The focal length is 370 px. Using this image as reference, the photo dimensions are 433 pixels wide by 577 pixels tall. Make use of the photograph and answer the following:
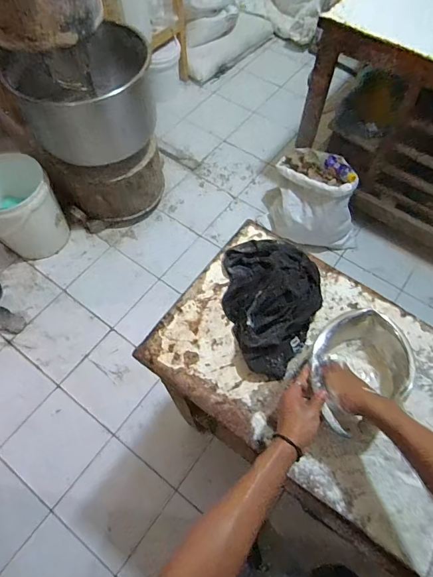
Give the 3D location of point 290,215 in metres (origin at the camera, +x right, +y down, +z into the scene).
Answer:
(0.319, -0.313, 1.601)

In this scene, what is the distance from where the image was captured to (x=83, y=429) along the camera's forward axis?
4.442ft

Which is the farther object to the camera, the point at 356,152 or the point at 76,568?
the point at 356,152

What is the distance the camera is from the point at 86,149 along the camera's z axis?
1.45m

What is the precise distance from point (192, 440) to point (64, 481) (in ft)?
1.52

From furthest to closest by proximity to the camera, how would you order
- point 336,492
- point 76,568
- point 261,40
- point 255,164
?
1. point 261,40
2. point 255,164
3. point 76,568
4. point 336,492

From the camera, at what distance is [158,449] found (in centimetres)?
133.4

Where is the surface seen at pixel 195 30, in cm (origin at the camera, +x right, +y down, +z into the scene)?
(-11.5, -142.0, 203.9)

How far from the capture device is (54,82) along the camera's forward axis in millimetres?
1380

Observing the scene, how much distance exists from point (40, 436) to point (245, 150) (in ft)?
5.50

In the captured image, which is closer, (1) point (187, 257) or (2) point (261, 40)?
(1) point (187, 257)

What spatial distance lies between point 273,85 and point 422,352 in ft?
6.63

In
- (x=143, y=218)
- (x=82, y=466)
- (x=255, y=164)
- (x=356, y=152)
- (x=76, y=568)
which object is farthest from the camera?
(x=255, y=164)

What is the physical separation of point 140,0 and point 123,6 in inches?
3.25

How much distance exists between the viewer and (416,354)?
694 mm

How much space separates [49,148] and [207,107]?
3.475 feet

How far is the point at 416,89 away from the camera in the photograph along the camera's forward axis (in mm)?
1230

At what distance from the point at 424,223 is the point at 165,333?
138.1 centimetres

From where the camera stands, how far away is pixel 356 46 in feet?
3.89

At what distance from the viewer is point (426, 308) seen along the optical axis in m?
1.60

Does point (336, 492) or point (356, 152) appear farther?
point (356, 152)

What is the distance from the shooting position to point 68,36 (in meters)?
1.16

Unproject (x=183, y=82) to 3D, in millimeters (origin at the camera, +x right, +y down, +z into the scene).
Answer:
(-188, -1177, 2121)
